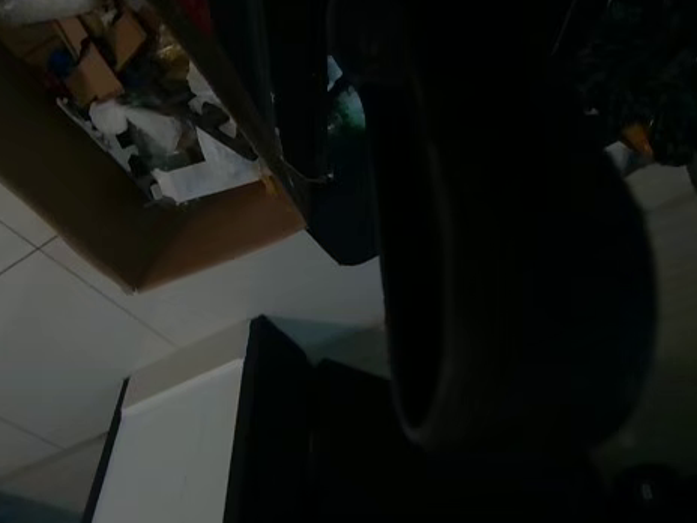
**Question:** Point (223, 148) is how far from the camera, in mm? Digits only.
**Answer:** 512

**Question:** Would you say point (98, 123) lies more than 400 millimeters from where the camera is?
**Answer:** Yes.

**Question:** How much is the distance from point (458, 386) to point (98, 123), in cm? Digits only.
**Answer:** 53.4

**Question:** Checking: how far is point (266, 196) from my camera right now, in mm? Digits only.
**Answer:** 556

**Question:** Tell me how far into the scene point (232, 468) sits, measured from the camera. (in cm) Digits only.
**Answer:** 67.7

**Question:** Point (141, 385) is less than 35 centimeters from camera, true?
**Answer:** No.

